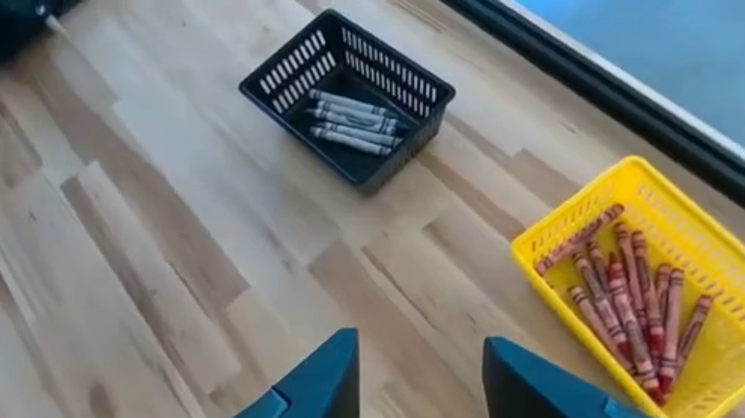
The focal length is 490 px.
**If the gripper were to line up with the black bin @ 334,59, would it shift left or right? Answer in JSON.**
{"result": "left"}

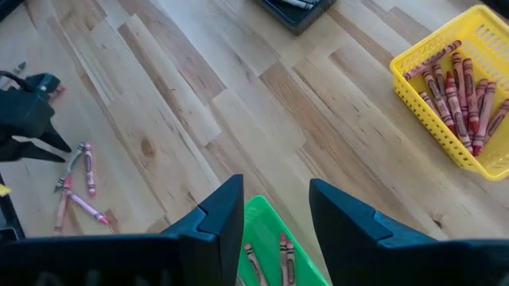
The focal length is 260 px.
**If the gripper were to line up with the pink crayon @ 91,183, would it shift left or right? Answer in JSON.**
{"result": "left"}

